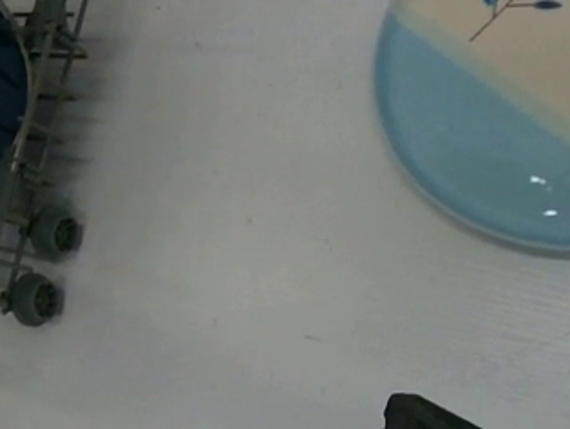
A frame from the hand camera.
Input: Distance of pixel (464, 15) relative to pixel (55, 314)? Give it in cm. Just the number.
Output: 30.5
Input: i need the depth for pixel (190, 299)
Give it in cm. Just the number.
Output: 42.9
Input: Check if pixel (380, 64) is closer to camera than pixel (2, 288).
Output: Yes
